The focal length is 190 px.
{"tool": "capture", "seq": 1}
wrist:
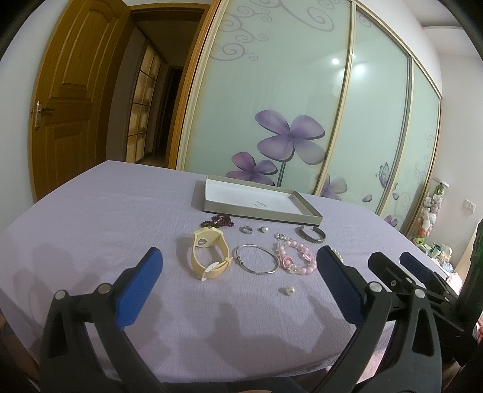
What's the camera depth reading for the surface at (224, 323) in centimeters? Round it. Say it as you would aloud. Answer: Sixteen centimetres.
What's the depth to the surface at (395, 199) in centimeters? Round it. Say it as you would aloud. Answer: One hundred thirty centimetres.
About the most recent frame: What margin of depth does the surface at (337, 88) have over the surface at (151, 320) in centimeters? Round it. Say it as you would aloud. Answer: Seventy-two centimetres.
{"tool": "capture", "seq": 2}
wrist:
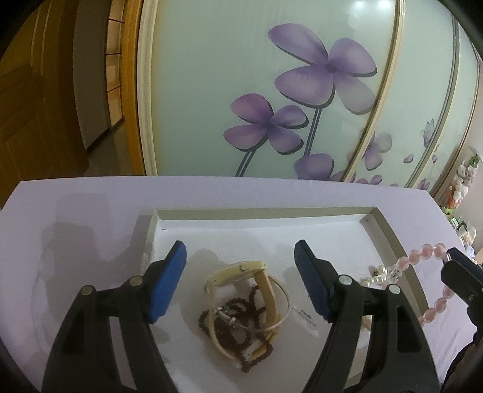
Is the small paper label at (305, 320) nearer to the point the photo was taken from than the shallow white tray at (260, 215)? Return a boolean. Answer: True
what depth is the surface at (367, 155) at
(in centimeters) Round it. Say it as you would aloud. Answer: Seventy-three centimetres.
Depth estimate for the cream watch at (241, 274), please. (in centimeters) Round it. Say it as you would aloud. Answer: Thirteen centimetres.
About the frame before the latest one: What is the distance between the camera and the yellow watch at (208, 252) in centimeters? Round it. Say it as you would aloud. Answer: Twenty-seven centimetres.
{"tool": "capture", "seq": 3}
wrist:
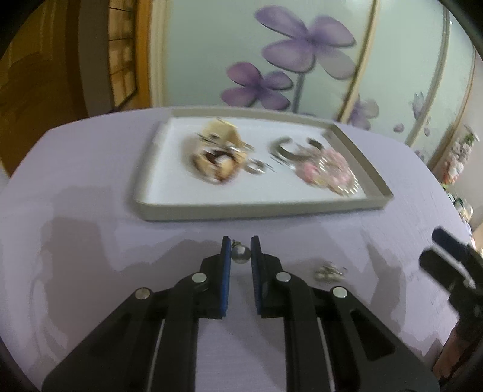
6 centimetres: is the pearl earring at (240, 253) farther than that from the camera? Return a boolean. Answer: True
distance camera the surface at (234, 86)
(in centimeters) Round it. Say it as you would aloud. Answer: Sixty centimetres.
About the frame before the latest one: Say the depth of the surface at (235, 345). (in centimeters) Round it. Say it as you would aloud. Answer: Ten centimetres.
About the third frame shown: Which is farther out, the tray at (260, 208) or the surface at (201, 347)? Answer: The tray at (260, 208).
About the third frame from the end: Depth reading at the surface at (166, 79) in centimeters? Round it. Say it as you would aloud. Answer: Two hundred eighty-nine centimetres.
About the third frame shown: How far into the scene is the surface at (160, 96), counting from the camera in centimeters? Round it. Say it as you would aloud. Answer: Fifty-seven centimetres.
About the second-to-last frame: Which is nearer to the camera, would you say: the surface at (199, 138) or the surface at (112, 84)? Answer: The surface at (199, 138).
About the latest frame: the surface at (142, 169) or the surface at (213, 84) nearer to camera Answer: The surface at (142, 169).
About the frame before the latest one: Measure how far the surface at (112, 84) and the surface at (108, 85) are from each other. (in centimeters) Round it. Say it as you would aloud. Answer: Fourteen centimetres.
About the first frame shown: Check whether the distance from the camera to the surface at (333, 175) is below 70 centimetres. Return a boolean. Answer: False
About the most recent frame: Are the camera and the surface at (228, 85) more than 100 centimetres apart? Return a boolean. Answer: False
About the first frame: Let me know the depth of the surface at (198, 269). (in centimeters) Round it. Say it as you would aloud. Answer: Twenty-two centimetres.
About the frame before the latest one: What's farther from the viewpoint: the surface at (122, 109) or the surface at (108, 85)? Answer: The surface at (122, 109).
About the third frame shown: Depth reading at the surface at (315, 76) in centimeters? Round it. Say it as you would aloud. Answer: Fifty-eight centimetres.
